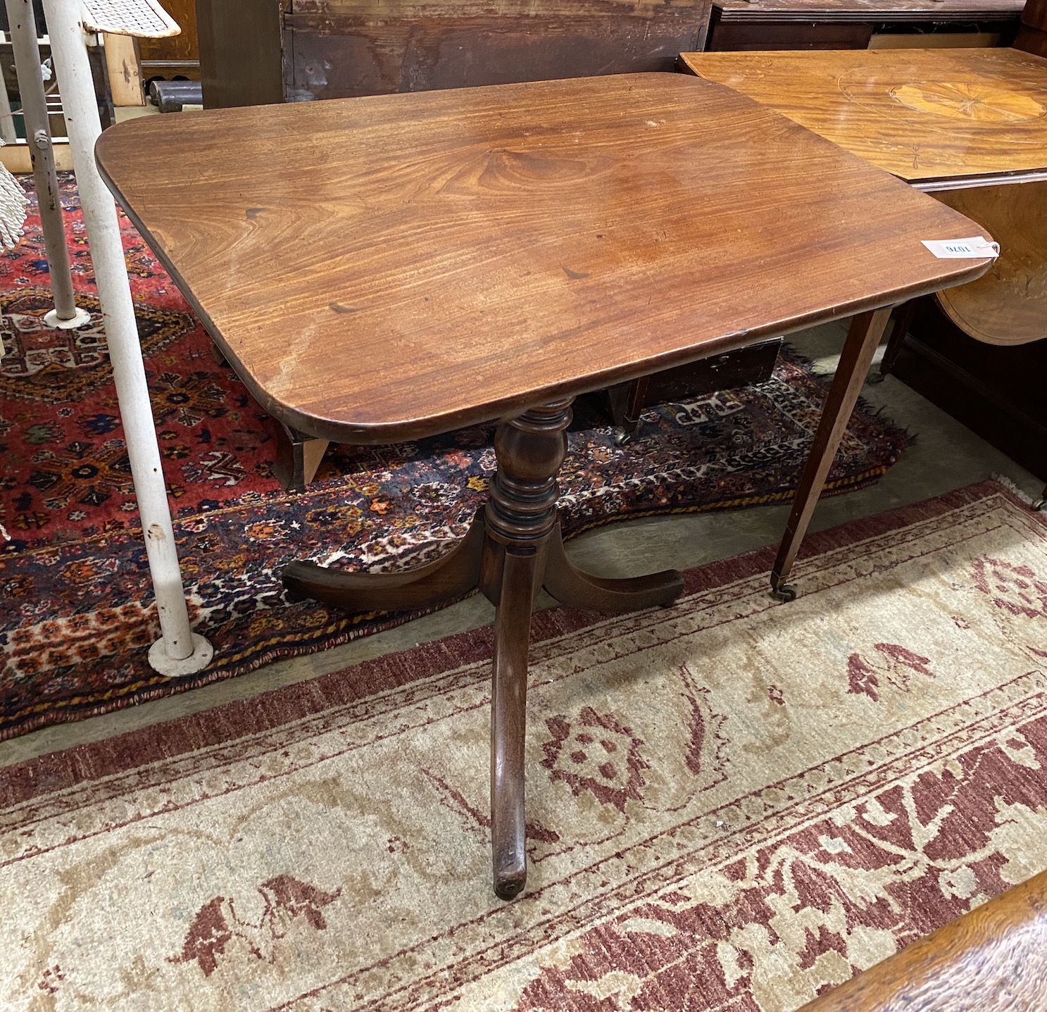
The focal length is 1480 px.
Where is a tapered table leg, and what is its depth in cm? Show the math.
Pixel: (510, 584)
Edge pixels: (498, 894), (514, 420)
Size in pixels = √((514 − 498)² + (894 − 420)²) = 474 px
Physical size ≈ 58.0 cm
Depth = focal length × physical size / size in pixels = 1480 × 58.0 / 474 = 181.1 cm
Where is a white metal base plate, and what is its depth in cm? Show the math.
Pixel: (185, 662)
Edge pixels: (148, 663), (214, 653)
Size in pixels = √((214 − 148)² + (663 − 653)²) = 67 px
Physical size ≈ 8.5 cm
Depth = focal length × physical size / size in pixels = 1480 × 8.5 / 67 = 187.8 cm
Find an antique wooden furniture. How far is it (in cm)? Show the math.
Pixel: (518, 294)
Edge pixels: (185, 294), (983, 270)
Size in pixels = √((983 − 185)² + (294 − 270)²) = 798 px
Physical size ≈ 82.0 cm
Depth = focal length × physical size / size in pixels = 1480 × 82.0 / 798 = 152.1 cm
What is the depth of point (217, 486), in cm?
223.2
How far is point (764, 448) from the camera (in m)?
2.498
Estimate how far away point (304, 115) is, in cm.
165.8
